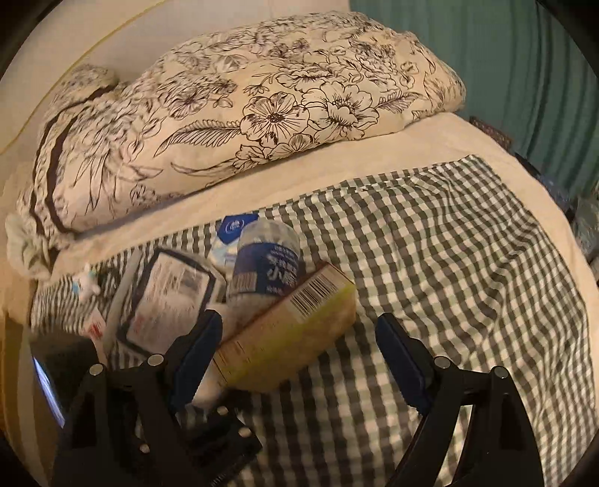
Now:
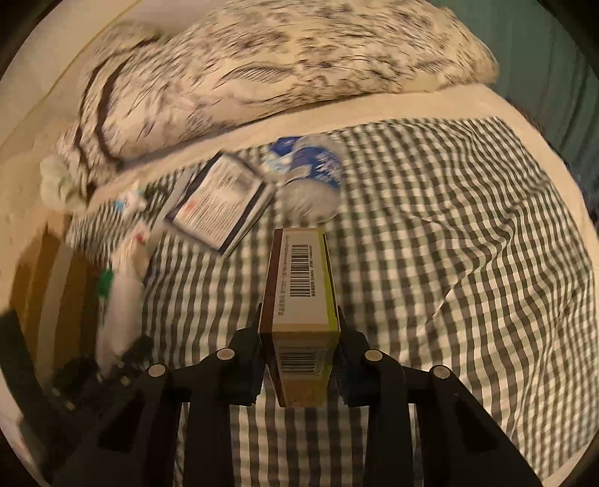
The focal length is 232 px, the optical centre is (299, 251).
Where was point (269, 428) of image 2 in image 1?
out of view
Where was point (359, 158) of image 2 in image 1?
[317, 239]
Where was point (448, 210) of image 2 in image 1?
[425, 294]
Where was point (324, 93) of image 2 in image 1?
[275, 152]
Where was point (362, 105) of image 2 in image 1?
[319, 161]
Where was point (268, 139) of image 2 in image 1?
[216, 214]
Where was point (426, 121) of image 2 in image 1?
[394, 175]
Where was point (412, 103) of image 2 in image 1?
[376, 151]
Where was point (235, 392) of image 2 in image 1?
on the gripper
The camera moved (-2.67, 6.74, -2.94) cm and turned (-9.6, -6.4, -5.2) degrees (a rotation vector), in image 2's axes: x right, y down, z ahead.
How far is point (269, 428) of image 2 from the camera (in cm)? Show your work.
In image 1: out of view, so can't triangulate
Depth by eye ≈ 16.2 cm
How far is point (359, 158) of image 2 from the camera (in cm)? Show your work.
In image 1: (317, 239)
Lens distortion: too large to triangulate
Depth by eye ≈ 27.7 cm
